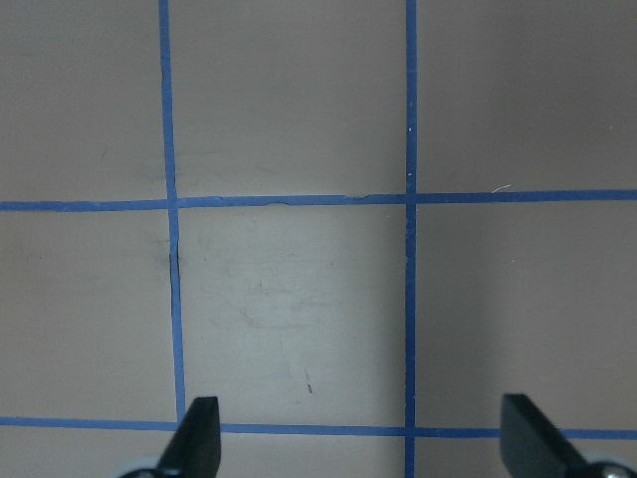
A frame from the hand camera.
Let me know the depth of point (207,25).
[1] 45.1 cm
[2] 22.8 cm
1
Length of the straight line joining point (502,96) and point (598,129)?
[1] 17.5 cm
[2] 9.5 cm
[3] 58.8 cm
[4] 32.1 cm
2
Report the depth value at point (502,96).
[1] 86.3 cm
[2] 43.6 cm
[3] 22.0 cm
2
